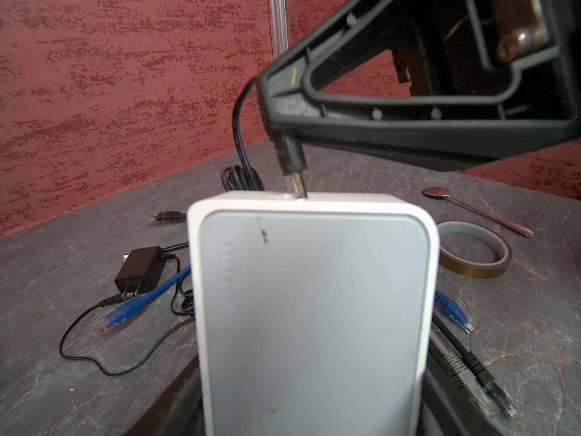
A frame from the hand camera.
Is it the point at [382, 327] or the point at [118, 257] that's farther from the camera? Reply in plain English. Between the point at [382, 327] and the point at [118, 257], the one lying at greater depth is the point at [118, 257].
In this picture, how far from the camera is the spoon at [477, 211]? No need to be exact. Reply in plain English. The depth at the spoon at [477, 211] is 37 cm.
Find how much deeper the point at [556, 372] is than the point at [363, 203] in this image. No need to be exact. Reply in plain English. The point at [556, 372] is more remote from the camera than the point at [363, 203] by 12 cm.
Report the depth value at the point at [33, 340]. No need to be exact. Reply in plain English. In this image, the depth of the point at [33, 340] is roughly 26 cm.
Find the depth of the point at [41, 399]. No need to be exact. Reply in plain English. The distance between the lens and the point at [41, 399] is 22 cm.
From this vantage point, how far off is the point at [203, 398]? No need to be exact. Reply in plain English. From the lens, the point at [203, 398] is about 8 cm away.
